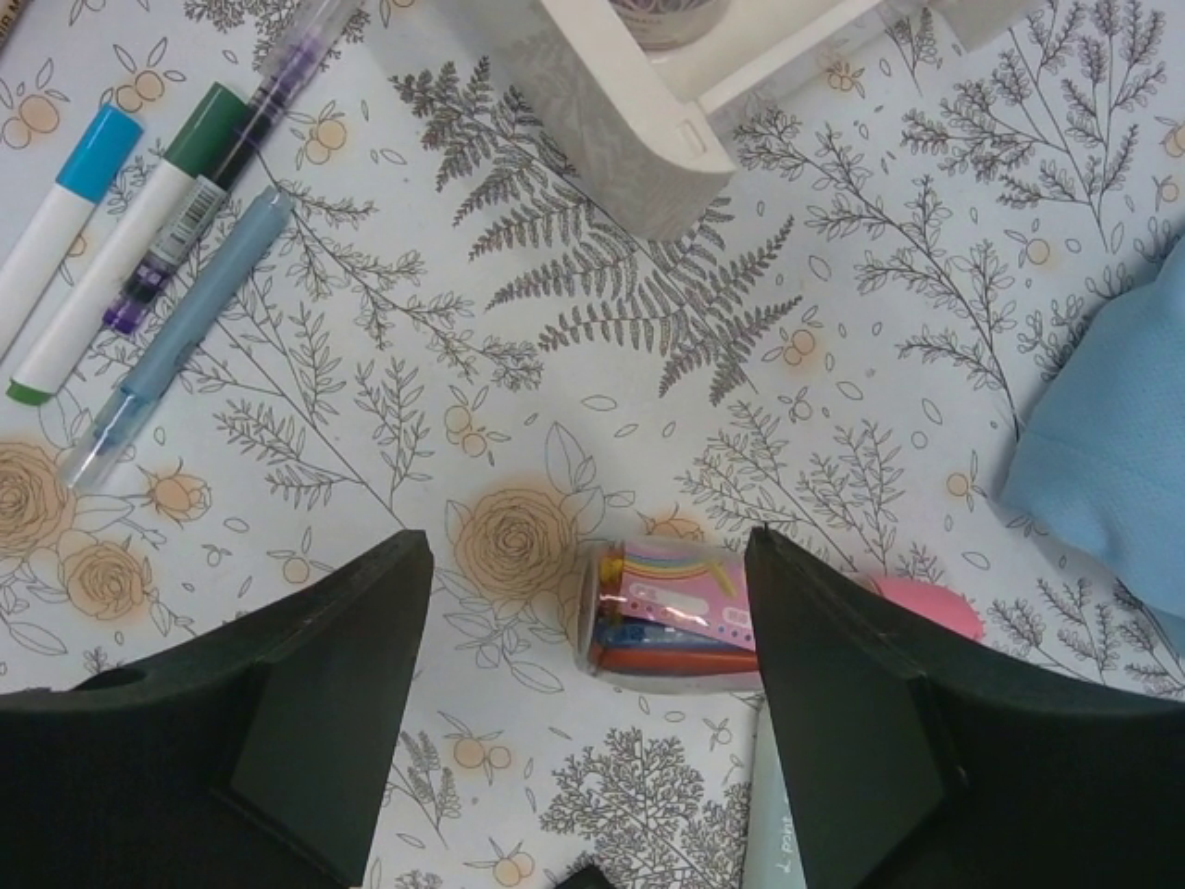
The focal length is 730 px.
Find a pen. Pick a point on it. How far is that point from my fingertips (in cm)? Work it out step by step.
Where the fingertips would meet: at (586, 546), depth ≈ 14.9 cm
Pen: at (130, 406), depth ≈ 23.7 cm
Ahead = object depth - fingertip depth = 23.7 - 14.9 = 8.8 cm
Right of the fingertips ≈ -15.1 cm
Down from the fingertips ≈ -3.4 cm
Distance = √(ahead² + right² + down²) = √(8.8² + (-15.1)² + (-3.4)²) = 17.8 cm
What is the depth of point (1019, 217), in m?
0.26
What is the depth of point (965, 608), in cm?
24.2
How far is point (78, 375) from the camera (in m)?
0.24
